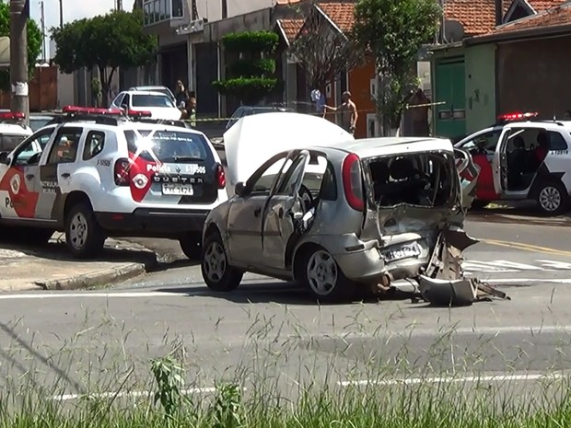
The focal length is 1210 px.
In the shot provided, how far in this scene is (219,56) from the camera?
5444 cm

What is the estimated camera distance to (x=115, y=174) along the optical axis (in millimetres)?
15484

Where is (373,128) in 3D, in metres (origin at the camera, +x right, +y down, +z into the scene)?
(2.62, -2.55, 36.16)

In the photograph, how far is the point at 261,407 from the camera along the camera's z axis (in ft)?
19.6

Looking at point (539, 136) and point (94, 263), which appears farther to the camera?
point (539, 136)

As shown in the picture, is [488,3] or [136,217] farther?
[488,3]

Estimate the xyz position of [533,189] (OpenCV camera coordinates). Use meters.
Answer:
(4.57, -0.46, 22.38)

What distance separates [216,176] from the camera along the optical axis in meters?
15.9

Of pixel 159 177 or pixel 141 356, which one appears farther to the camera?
pixel 159 177

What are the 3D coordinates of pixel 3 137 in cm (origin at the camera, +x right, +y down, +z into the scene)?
(-465, -126, 1998)

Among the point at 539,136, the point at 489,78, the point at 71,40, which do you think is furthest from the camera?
the point at 71,40

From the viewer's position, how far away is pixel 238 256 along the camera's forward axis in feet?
42.7

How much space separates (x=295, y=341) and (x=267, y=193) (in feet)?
13.1

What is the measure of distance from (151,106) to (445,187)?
29.8 metres

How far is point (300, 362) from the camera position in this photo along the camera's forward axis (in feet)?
25.2

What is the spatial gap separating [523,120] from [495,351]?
15.1 m

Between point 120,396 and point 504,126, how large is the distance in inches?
685

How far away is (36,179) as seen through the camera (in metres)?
17.0

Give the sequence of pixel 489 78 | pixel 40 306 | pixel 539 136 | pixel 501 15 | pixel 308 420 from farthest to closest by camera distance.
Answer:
pixel 501 15 > pixel 489 78 > pixel 539 136 > pixel 40 306 > pixel 308 420

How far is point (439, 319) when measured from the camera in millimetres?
10703

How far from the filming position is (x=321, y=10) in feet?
141

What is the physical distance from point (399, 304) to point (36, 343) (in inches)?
153

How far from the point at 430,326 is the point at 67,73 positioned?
60659 millimetres
